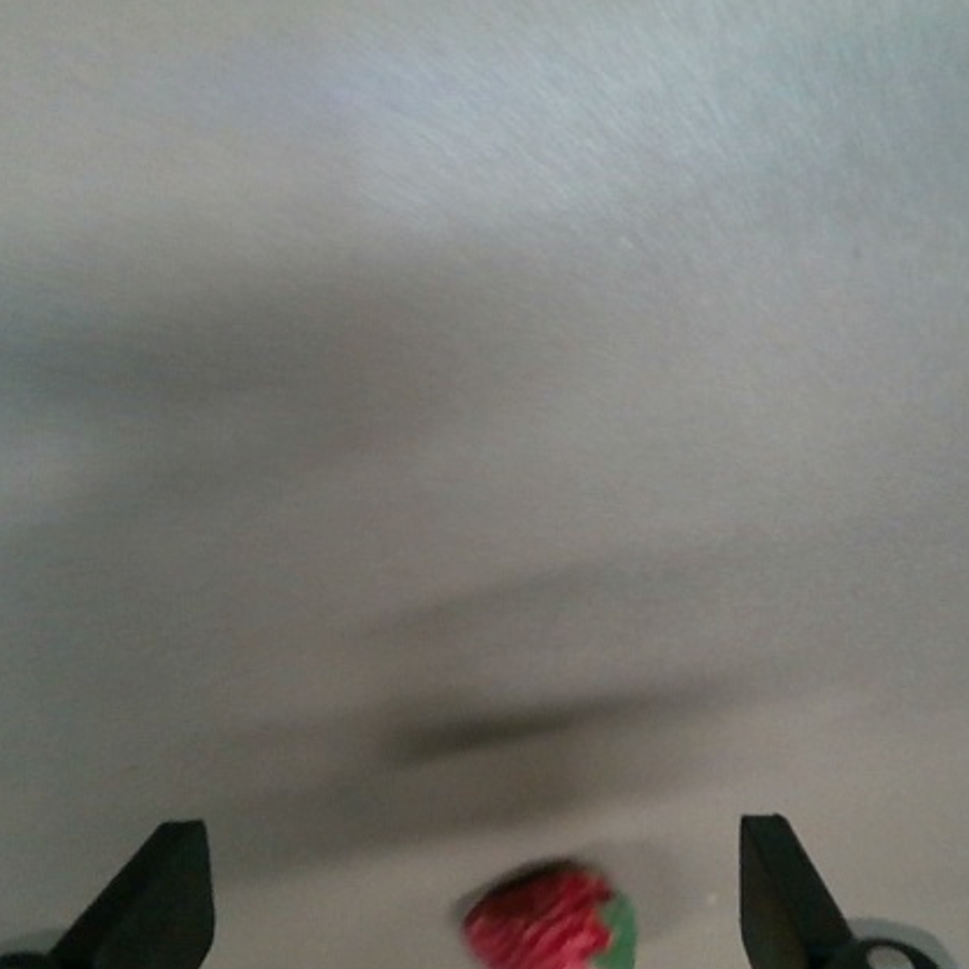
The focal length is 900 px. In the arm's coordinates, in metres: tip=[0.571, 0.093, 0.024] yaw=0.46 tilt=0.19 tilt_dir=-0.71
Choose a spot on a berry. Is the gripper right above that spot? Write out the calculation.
Berry: pixel (554, 944)
Where the gripper would land: (473, 751)
Error right in the picture ≈ 0.015 m
Error up in the picture ≈ -0.034 m
Picture right, in the arm's axes = (cos(yaw), sin(yaw)) = (cos(0.46), sin(0.46)) = (0.896, 0.444)
Picture up, in the arm's axes = (-sin(yaw), cos(yaw)) = (-0.444, 0.896)
Move = error right × picture right + error up × picture up = 0.015 × (0.896, 0.444) + (-0.034) × (-0.444, 0.896) = (0.029, -0.024) m
Target = tip + move = (0.571, 0.093) + (0.029, -0.024) = (0.600, 0.069) m
Length of the move = √(0.029² + (-0.024)²) = 0.038 m
Lined up (within 0.02 m)? 0.038 ≥ 0.02, so no
